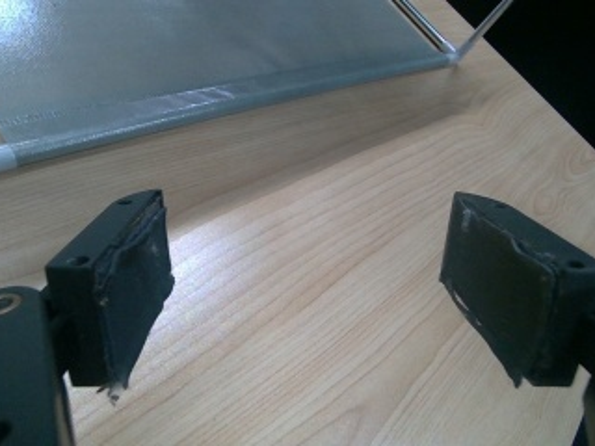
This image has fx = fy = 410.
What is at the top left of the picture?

A shiny grey sheet-like object with a raised edge.

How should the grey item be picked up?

Gently, by its edge.

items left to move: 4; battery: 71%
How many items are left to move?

There are 4 items left to move.

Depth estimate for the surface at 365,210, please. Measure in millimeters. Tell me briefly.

Depth: 267 millimetres.

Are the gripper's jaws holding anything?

No, there is nothing between the jaws.

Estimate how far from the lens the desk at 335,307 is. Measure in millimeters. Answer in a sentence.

I'd estimate 217 millimetres.

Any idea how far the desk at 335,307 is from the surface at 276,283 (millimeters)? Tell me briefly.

36 millimetres or so.

